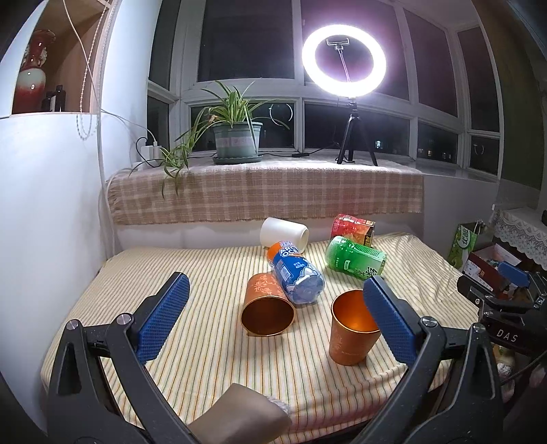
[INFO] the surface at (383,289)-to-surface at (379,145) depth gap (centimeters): 119.2
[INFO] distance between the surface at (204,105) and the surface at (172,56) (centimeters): 40.3
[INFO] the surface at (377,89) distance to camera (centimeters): 113.9
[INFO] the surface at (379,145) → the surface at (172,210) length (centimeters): 135.3
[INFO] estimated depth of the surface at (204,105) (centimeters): 108.4
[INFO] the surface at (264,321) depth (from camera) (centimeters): 28.7
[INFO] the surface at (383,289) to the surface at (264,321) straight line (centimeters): 24.6
